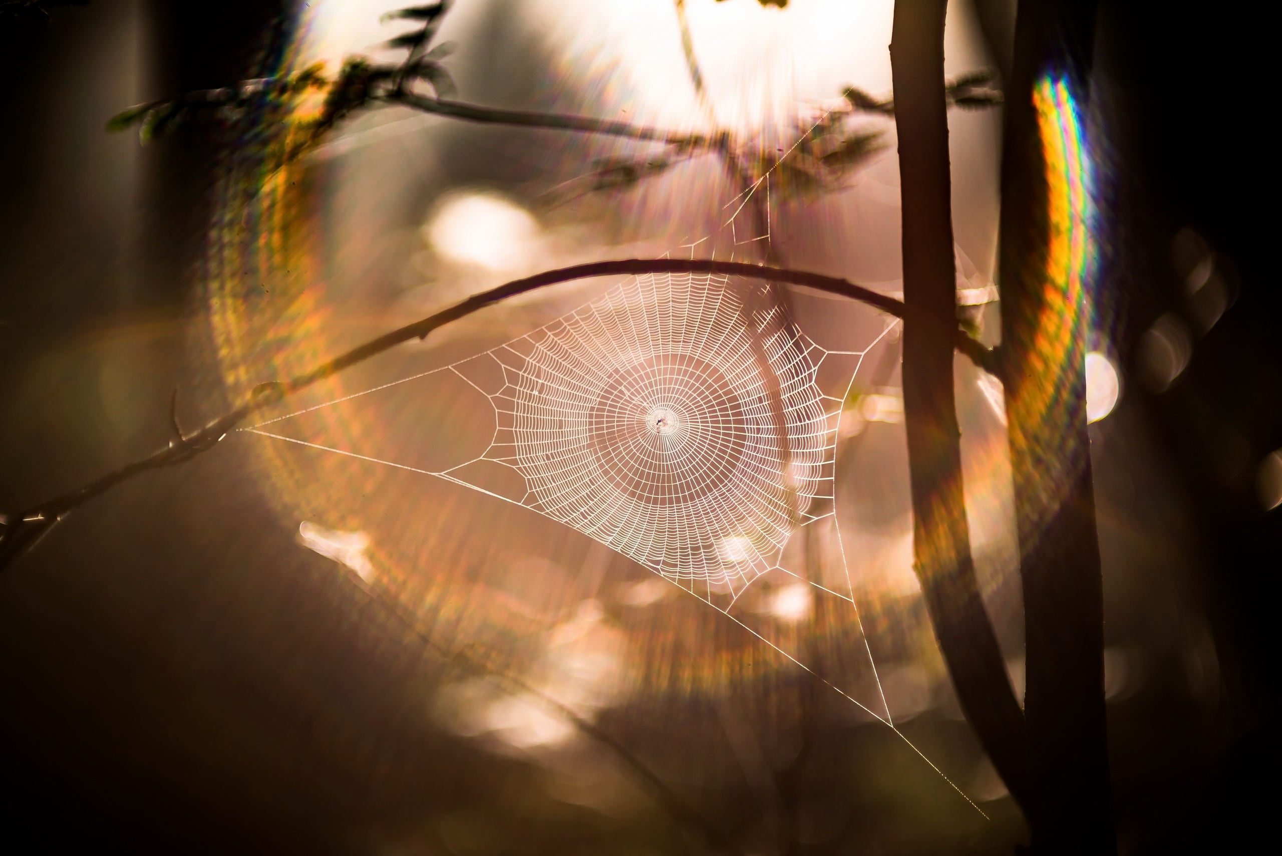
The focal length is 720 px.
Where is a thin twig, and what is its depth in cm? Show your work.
Location: (545, 119)
Edge pixels: (381, 99), (714, 143)
Size in the image = √((714 - 381)² + (143 - 99)²) = 336 px
Real size ≈ 21.0 cm
Distance from the camera = focal length · real size / size in the image = 720 · 21.0 / 336 = 45.0 cm
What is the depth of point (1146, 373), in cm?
43.1
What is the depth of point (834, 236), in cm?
45.0
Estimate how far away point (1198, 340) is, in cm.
42.0
